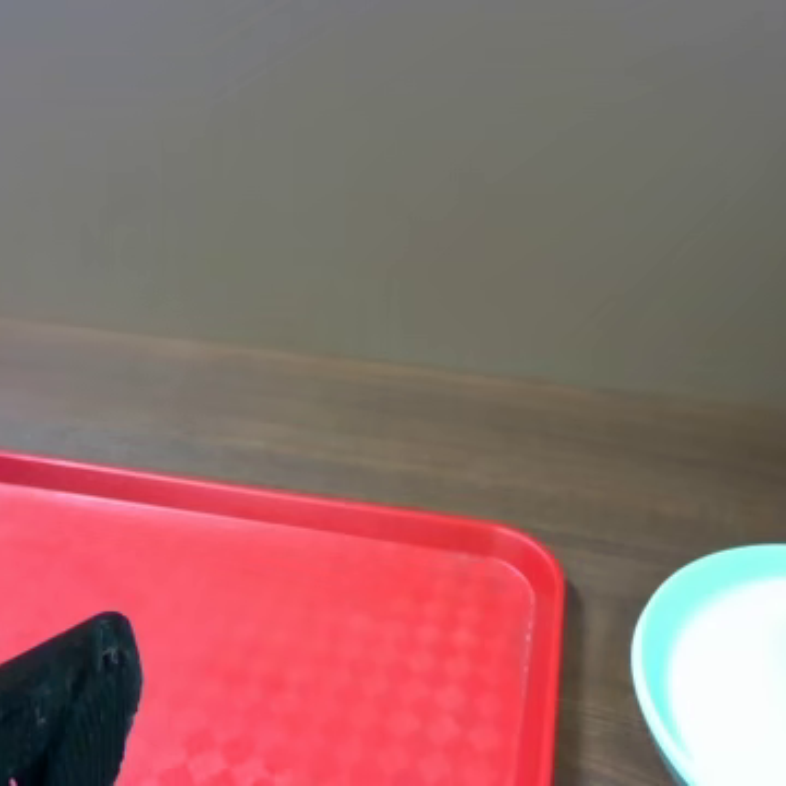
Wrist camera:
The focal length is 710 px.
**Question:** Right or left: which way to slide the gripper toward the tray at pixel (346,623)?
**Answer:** left

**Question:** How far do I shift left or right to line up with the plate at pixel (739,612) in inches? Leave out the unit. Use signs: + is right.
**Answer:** 5

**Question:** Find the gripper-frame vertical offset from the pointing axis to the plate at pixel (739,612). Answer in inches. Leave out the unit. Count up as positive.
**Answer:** -7

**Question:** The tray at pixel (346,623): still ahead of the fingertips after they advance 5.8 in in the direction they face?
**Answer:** Yep.

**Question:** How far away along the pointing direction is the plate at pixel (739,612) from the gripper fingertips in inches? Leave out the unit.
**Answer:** 8

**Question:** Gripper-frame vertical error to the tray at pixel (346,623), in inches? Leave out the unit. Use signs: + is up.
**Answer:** -7

